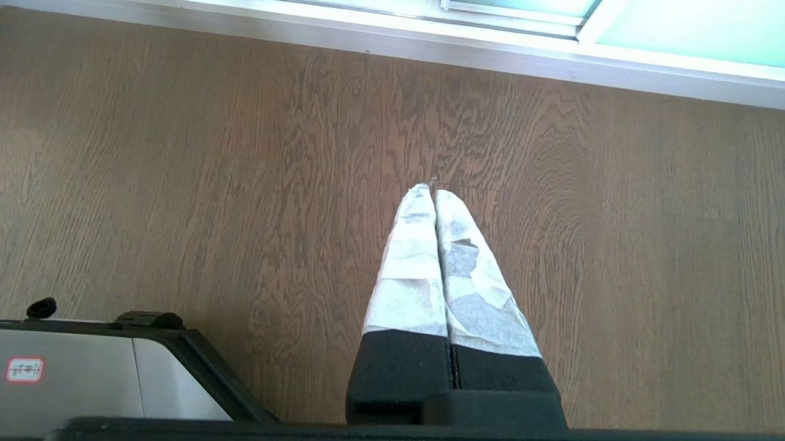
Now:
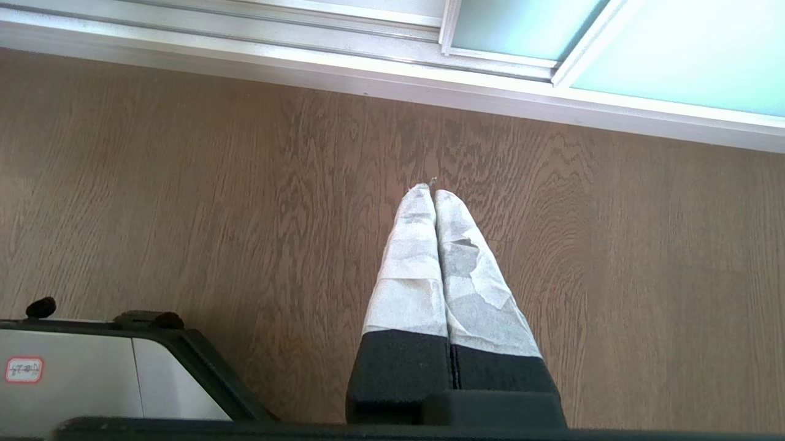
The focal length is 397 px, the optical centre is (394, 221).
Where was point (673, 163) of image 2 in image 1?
[666, 117]
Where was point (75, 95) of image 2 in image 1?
[84, 53]
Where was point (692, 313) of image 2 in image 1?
[685, 261]
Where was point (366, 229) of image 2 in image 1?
[369, 180]
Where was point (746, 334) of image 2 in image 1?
[737, 281]
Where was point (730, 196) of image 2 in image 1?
[722, 150]
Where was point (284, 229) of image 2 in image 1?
[289, 179]
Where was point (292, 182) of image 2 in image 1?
[296, 135]
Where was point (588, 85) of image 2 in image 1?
[582, 36]
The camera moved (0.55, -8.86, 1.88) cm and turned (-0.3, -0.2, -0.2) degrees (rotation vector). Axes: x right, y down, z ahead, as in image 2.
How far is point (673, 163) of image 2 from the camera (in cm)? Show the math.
In image 1: (666, 117)
Lens distortion: small
Without the rotation = (666, 117) rotated by (0.3, 0.2, 0.2) degrees = (669, 115)
Disparity in y = 115 − 163 = -48 px
Pixels from centre = 115 − 221 = -106 px
Depth = (focal length × move down − pixels from centre × move ahead) / disparity = (397 × (-8.86) − (-106) × 1.88) / (-48) = (-3517.42 − (-199.28)) / (-48) = -3318.14 / (-48) = 69.1 cm
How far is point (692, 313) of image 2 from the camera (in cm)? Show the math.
In image 1: (685, 261)
Lens distortion: small
Without the rotation = (685, 261) rotated by (0.3, 0.2, 0.2) degrees = (687, 260)
Disparity in y = 260 − 313 = -53 px
Pixels from centre = 260 − 221 = 39 px
Depth = (focal length × move down − pixels from centre × move ahead) / disparity = (397 × (-8.86) − 39 × 1.88) / (-53) = (-3517.42 − 73.32) / (-53) = -3590.74 / (-53) = 67.7 cm
